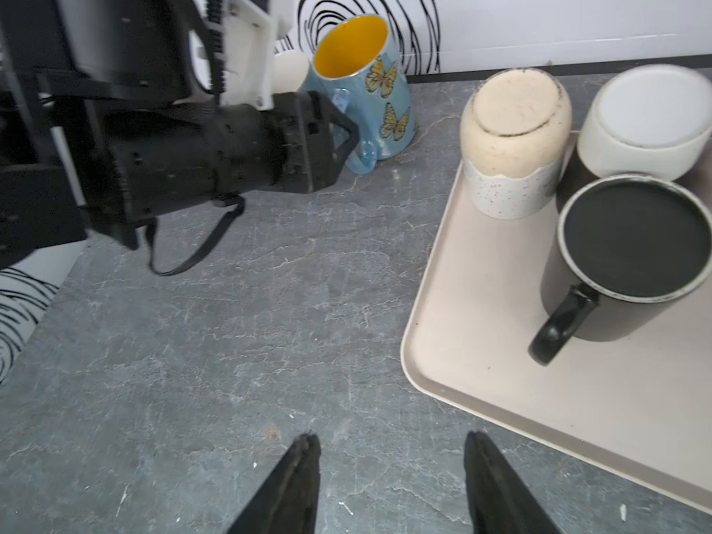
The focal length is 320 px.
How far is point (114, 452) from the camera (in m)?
0.366
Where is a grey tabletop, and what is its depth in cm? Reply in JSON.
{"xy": [190, 353], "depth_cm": 38.4}
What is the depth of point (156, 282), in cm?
45.0
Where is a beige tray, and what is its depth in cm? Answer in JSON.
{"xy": [445, 368], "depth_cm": 28.5}
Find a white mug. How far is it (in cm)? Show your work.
Location: (649, 119)
Edge pixels: (647, 173), (652, 64)
Size in the image = √((652 - 647)² + (173 - 64)²) = 109 px
Real size ≈ 7.3 cm
Distance = focal length · real size / size in the image = 320 · 7.3 / 109 = 21.4 cm
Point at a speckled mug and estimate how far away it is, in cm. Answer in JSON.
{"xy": [514, 144], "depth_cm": 24.1}
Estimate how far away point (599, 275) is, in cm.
18.7
